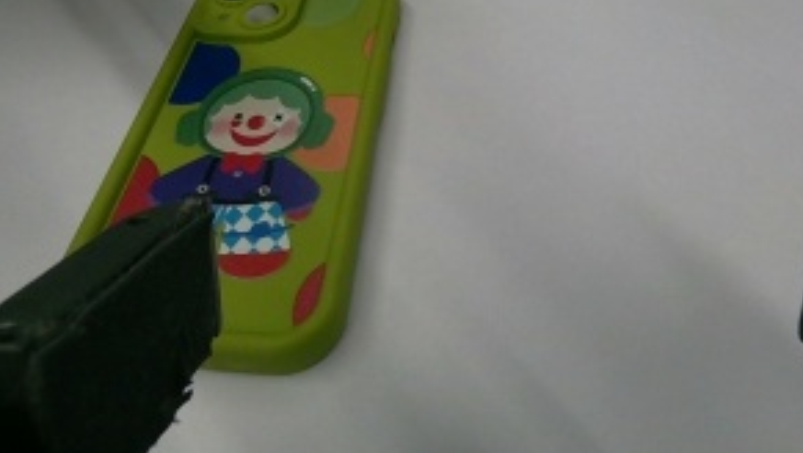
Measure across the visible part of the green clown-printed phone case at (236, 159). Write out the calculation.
Actual size ≈ 7.6 cm
Opposite edges: (129, 141), (368, 182)
Apparent size = √((368 − 129)² + (182 − 141)²) = 242 px
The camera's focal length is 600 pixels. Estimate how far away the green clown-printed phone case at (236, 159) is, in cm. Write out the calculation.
Distance = focal length × actual size ÷ apparent size = 600 × 7.6 ÷ 242 = 18.8 cm
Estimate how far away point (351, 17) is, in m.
0.215
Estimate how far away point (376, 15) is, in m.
0.216
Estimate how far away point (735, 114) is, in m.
0.196
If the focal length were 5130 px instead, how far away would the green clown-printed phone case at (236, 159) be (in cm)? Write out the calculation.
Distance = focal length × actual size ÷ apparent size = 5130 × 7.6 ÷ 242 = 161.1 cm
